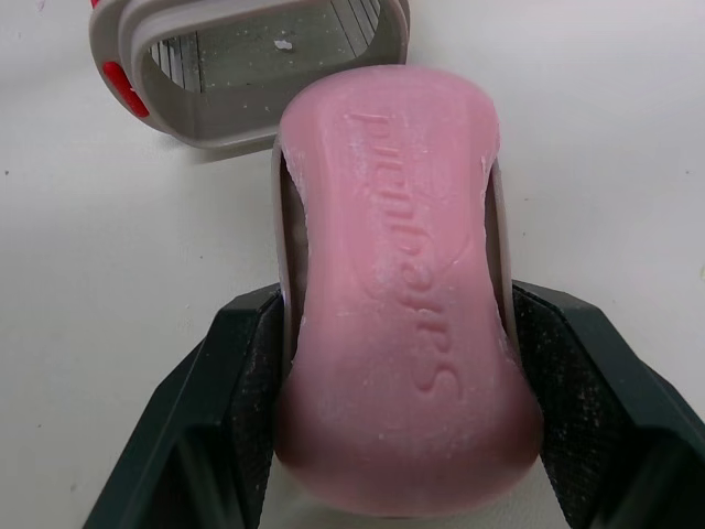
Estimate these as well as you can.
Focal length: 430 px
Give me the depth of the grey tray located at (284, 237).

~92 millimeters

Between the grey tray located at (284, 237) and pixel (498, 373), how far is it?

~50 millimeters

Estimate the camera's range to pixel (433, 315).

~73 millimeters

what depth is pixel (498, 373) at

~72 millimeters

